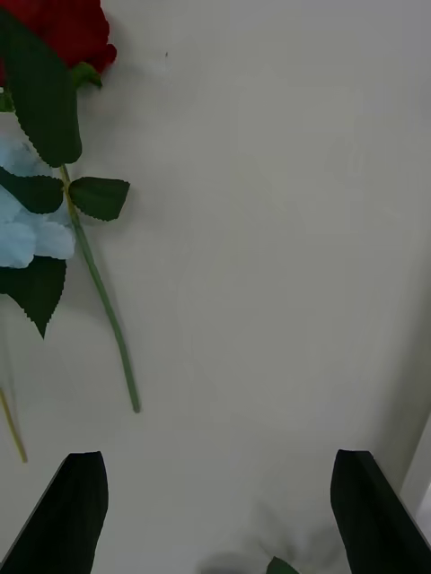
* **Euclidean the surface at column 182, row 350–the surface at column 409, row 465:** 19.8 cm
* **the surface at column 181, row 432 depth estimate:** 29.3 cm
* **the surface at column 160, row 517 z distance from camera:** 31.7 cm
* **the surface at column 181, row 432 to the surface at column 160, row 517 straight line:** 9.3 cm
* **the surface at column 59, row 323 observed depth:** 28.4 cm
